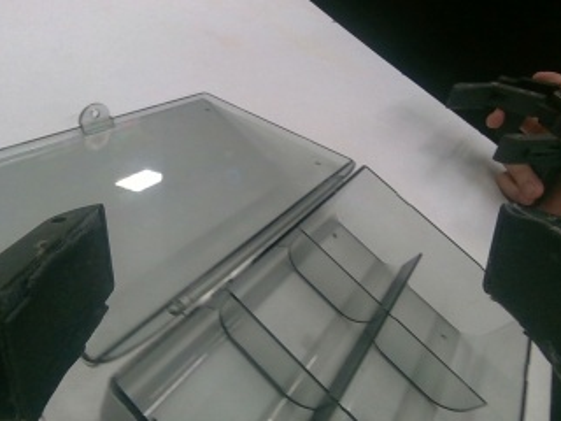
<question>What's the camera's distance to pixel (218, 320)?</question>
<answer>Roughly 173 mm from the viewpoint.</answer>
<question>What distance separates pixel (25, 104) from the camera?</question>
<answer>203 mm, roughly.</answer>
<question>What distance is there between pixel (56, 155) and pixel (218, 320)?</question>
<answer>About 120 mm apart.</answer>
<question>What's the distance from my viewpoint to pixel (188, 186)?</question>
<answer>219 mm, roughly.</answer>
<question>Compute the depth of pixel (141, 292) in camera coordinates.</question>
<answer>Maybe 167 mm.</answer>
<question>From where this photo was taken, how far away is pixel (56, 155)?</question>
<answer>It's roughly 191 mm from the lens.</answer>
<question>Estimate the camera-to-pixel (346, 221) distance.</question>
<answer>Looks like 255 mm.</answer>
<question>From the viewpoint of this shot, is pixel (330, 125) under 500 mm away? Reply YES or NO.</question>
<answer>YES</answer>
